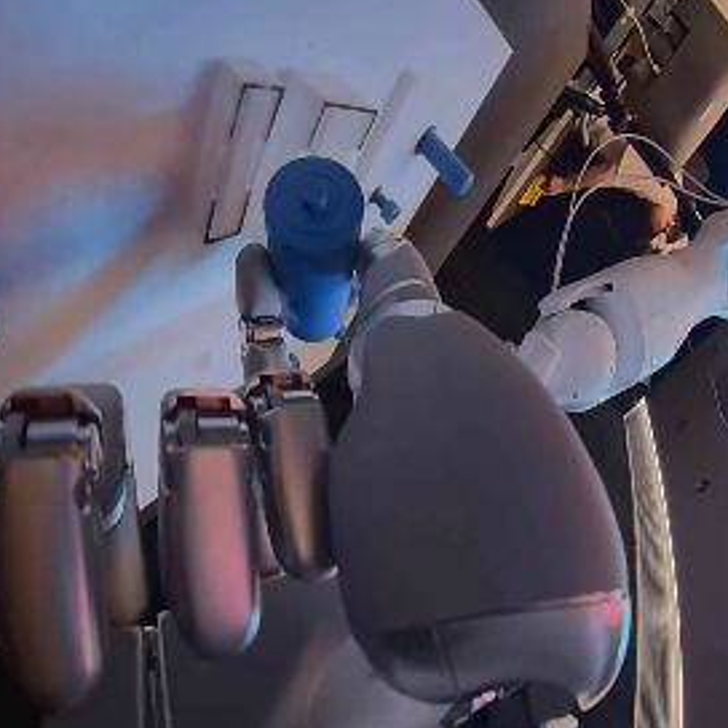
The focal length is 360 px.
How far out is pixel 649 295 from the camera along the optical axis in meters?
0.332

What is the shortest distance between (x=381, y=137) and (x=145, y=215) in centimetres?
13.6

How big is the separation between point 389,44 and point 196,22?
0.324 feet

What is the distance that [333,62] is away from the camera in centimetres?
12.7

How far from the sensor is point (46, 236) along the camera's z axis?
7.9 centimetres

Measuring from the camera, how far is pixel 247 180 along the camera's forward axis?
4.84 inches

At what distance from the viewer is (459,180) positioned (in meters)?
0.220

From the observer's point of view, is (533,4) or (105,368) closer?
(105,368)

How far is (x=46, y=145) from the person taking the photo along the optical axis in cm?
6.4

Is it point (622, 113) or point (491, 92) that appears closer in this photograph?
point (491, 92)

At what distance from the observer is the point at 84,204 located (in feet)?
0.277

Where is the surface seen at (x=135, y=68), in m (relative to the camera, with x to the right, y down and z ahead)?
(-0.060, -0.063, 0.071)

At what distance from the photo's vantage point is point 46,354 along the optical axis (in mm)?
104

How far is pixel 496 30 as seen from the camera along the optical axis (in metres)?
0.211

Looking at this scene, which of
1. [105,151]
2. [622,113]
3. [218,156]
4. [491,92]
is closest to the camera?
[105,151]

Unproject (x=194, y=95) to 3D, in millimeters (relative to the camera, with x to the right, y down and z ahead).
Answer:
(-52, -67, 92)

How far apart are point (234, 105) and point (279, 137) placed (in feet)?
0.082

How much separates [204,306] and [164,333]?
0.080 feet

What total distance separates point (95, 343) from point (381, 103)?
0.543 feet

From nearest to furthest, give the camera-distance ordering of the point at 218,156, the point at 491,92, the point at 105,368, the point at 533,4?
the point at 218,156
the point at 105,368
the point at 533,4
the point at 491,92

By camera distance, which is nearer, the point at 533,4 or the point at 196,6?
the point at 196,6

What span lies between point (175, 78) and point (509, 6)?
9.57 inches

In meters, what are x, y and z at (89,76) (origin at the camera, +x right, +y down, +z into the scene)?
(-0.068, -0.058, 0.062)
